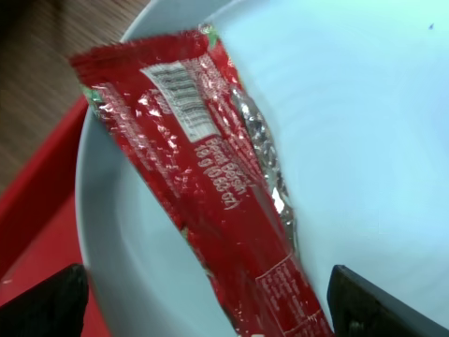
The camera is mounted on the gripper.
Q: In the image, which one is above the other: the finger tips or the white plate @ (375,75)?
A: The white plate @ (375,75).
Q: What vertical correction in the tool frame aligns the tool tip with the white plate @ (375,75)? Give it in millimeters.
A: 55 mm up.
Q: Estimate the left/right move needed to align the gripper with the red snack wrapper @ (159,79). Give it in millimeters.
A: 17 mm to the left.
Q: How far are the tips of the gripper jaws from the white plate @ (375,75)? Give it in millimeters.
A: Roughly 100 mm.
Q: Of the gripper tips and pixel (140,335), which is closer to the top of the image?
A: The gripper tips.
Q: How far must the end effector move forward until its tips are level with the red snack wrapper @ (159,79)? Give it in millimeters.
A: Roughly 38 mm.
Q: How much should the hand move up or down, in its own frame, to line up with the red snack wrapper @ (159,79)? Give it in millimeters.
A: 55 mm up.
